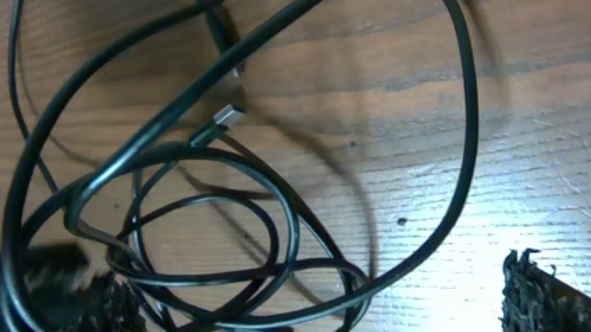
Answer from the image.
Say how far point (570, 295) is from point (428, 191).
[A] 7.3cm [B] 4.2cm [C] 12.9cm
Answer:
C
How far back from the lens is point (405, 84)?
[A] 19.2cm [B] 9.5cm
Answer:
A
the depth at point (583, 102)?
[A] 16.1cm [B] 23.0cm
Answer:
A
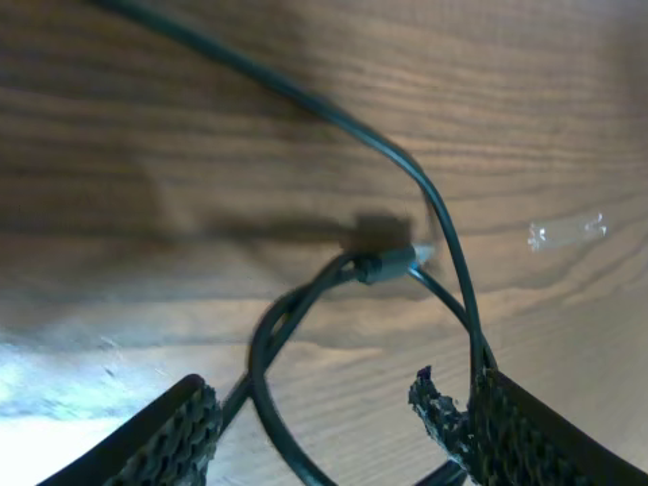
Say how far point (467, 61) is from point (265, 23).
[A] 16.0cm [B] 9.3cm [C] 27.7cm
Answer:
B
How far back from the lens is point (255, 423)?
[A] 10.4cm [B] 23.6cm [C] 6.9cm [D] 15.7cm
Answer:
D
the depth at point (265, 23)?
[A] 13.5cm [B] 6.6cm
Answer:
A
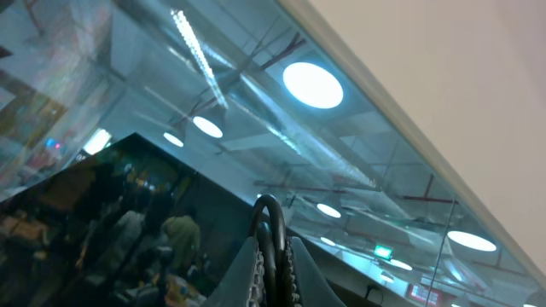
Say how far point (453, 271) is from point (523, 18).
[A] 255.5cm [B] 495.8cm
Answer:
A
How far back from the lens is point (385, 20)?
[A] 72.0cm [B] 36.0cm
Answer:
A
the depth at point (103, 43)?
[A] 196.9cm [B] 293.8cm [C] 132.0cm [D] 88.5cm
Answer:
A
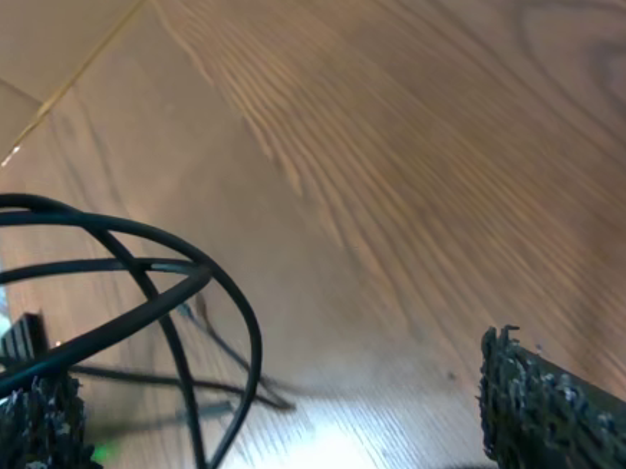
Say how far point (392, 152) is from point (170, 164).
[A] 13.3cm [B] 28.8cm
Answer:
B
How far back from the lens is point (310, 337)?
[A] 64.4cm [B] 41.3cm [C] 100.3cm [D] 156.2cm
Answer:
B
the depth at point (392, 152)?
[A] 272.8cm [B] 147.7cm [C] 79.9cm [D] 43.3cm
Answer:
D
